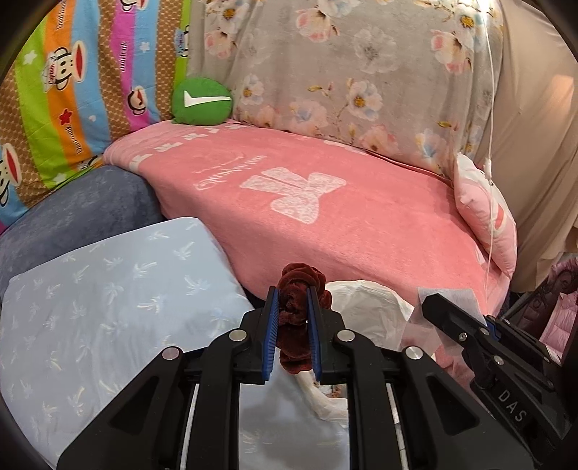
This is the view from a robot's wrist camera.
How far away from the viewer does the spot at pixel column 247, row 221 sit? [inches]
18.6in.
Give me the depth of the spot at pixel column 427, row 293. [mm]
130mm.
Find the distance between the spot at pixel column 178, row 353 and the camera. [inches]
2.6in.
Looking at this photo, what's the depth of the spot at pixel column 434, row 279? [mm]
382mm.
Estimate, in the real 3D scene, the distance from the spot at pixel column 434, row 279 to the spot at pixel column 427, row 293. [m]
0.321m.
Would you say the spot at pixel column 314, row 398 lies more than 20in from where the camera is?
No.
